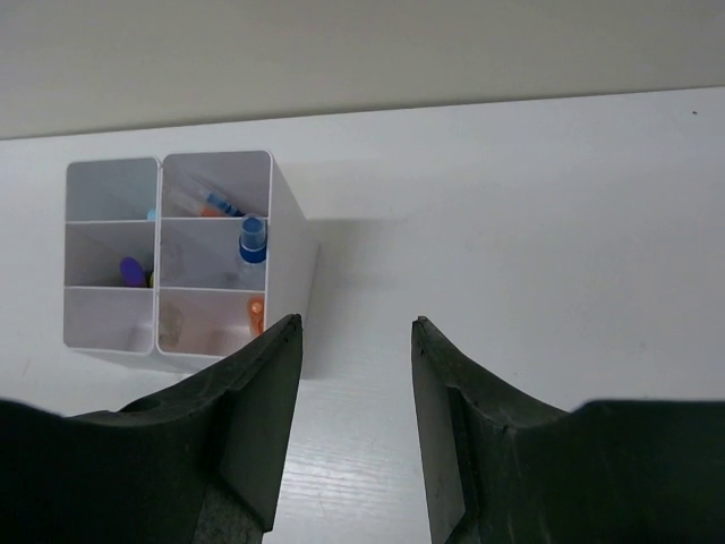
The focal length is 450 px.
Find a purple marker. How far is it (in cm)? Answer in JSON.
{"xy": [131, 271], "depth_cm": 35.7}
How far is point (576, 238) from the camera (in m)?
0.392
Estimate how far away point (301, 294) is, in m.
0.397
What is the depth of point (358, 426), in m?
0.361
